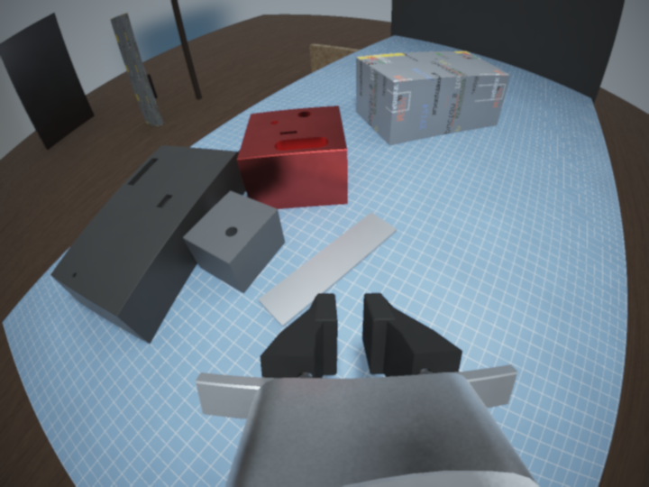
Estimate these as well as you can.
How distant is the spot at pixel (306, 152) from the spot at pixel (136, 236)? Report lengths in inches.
6.2in.
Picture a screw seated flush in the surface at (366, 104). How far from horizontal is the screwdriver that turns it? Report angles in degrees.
0 degrees.
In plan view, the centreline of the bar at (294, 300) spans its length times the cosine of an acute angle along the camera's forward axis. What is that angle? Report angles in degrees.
50 degrees.
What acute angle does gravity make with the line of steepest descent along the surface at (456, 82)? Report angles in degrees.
0 degrees.
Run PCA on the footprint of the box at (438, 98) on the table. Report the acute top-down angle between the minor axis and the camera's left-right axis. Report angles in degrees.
73 degrees.
